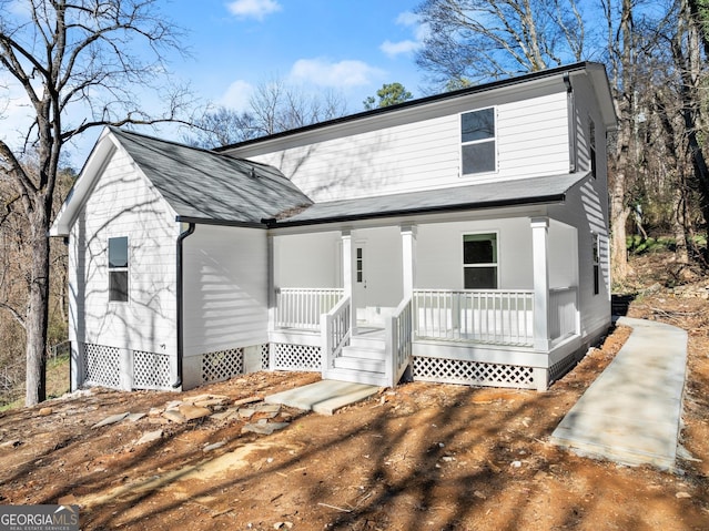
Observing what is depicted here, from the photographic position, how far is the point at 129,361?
973cm

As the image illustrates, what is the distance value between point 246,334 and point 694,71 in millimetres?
14649

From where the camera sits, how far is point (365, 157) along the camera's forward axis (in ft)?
38.3

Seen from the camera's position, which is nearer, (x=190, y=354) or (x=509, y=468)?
(x=509, y=468)

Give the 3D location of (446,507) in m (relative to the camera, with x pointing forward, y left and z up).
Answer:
(3.92, -0.81, -2.12)

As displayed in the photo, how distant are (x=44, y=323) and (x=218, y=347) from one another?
19.1ft

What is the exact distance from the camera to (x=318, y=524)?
370cm

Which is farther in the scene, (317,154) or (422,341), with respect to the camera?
(317,154)

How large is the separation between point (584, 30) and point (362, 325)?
21271mm

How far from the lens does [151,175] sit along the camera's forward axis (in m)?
9.15

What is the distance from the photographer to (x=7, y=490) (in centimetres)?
486

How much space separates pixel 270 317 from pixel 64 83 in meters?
8.75

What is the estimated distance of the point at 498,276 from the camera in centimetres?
974

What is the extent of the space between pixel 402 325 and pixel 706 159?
23126 millimetres

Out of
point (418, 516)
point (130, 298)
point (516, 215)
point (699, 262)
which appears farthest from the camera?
point (699, 262)

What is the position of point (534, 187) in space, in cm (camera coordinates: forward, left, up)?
(814, -328, 142)

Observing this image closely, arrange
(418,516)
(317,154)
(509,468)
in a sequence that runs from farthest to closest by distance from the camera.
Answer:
(317,154)
(509,468)
(418,516)

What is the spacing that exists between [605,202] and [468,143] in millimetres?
5107

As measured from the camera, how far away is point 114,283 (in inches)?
401

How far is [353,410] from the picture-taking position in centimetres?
688

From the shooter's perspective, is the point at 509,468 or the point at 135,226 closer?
the point at 509,468

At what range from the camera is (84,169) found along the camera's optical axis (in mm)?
10266

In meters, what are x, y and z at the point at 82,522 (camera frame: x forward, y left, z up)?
(3.93, 2.39, -2.26)
